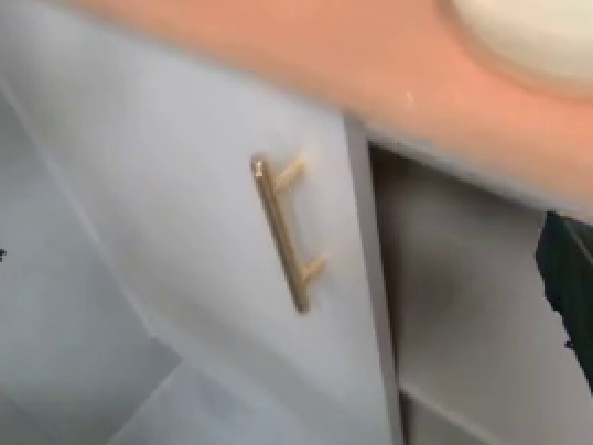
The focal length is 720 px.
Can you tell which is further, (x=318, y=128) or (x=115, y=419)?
(x=115, y=419)

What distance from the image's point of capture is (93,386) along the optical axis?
3.249 ft

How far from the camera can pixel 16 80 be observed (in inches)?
26.65

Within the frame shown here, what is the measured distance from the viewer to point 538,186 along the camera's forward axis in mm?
307

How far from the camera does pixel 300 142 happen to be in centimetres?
44.7

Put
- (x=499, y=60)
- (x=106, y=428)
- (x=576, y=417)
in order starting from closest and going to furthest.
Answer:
(x=499, y=60) → (x=576, y=417) → (x=106, y=428)

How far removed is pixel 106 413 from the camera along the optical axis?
1053mm

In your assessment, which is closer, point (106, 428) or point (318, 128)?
point (318, 128)

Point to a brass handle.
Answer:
(285, 236)

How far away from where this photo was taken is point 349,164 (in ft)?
1.417

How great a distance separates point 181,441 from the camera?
3.536 feet

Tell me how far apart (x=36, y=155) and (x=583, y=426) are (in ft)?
1.948

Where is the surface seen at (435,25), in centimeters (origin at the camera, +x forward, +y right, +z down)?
(35.9, 6.5, -9.4)

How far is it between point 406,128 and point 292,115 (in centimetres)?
10.9

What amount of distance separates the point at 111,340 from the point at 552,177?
2.569ft

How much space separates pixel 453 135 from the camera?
32.4cm

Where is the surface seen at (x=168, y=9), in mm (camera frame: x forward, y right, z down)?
(431, -78, -127)

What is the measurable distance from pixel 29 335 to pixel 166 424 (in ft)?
1.054
